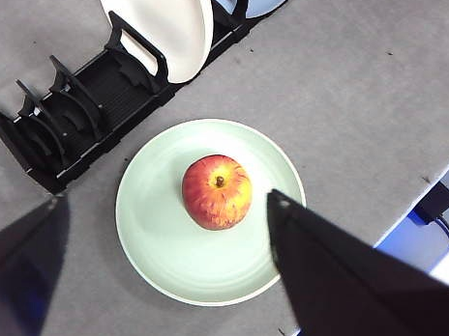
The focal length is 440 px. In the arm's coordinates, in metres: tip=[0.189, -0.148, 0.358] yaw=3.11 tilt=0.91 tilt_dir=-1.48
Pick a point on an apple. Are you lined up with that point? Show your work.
Apple: at (217, 188)
Spot straight below the gripper: (226, 329)
Gap right in the image ≈ 0.004 m
Gap up in the image ≈ 0.115 m
Image right, in the arm's axes = (cos(yaw), sin(yaw)) = (cos(3.11), sin(3.11)) = (-1.000, 0.032)
Image up, in the arm's axes = (-sin(yaw), cos(yaw)) = (-0.032, -1.000)
Move = gap right × image right + gap up × image up = 0.004 × (-1.000, 0.032) + 0.115 × (-0.032, -1.000) = (-0.008, -0.115) m
Goal = tip + move = (0.189, -0.148) + (-0.008, -0.115) = (0.181, -0.263) m
Length of the move = √((-0.008)² + (-0.115)²) = 0.115 m
Lined up (within 0.02 m)? 0.115 ≥ 0.02, so no
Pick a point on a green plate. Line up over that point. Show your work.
Green plate: at (197, 266)
Spot straight below the gripper: (226, 329)
Gap right in the image ≈ -0.024 m
Gap up in the image ≈ 0.058 m
Image right, in the arm's axes = (cos(yaw), sin(yaw)) = (cos(3.11), sin(3.11)) = (-1.000, 0.032)
Image up, in the arm's axes = (-sin(yaw), cos(yaw)) = (-0.032, -1.000)
Move = gap right × image right + gap up × image up = -0.024 × (-1.000, 0.032) + 0.058 × (-0.032, -1.000) = (0.022, -0.059) m
Goal = tip + move = (0.189, -0.148) + (0.022, -0.059) = (0.211, -0.207) m
Length of the move = √(0.022² + (-0.059)²) = 0.063 m
Already lined up (within 0.02 m)? 0.063 ≥ 0.02, so no
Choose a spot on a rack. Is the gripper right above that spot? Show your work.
Rack: at (60, 130)
Spot straight below the gripper: (226, 329)
Gap right in the image ≈ -0.185 m
Gap up in the image ≈ 0.221 m
Image right, in the arm's axes = (cos(yaw), sin(yaw)) = (cos(3.11), sin(3.11)) = (-1.000, 0.032)
Image up, in the arm's axes = (-sin(yaw), cos(yaw)) = (-0.032, -1.000)
Move = gap right × image right + gap up × image up = -0.185 × (-1.000, 0.032) + 0.221 × (-0.032, -1.000) = (0.178, -0.227) m
Goal = tip + move = (0.189, -0.148) + (0.178, -0.227) = (0.367, -0.375) m
Length of the move = √(0.178² + (-0.227)²) = 0.288 m
Lined up (within 0.02 m)? 0.288 ≥ 0.02, so no
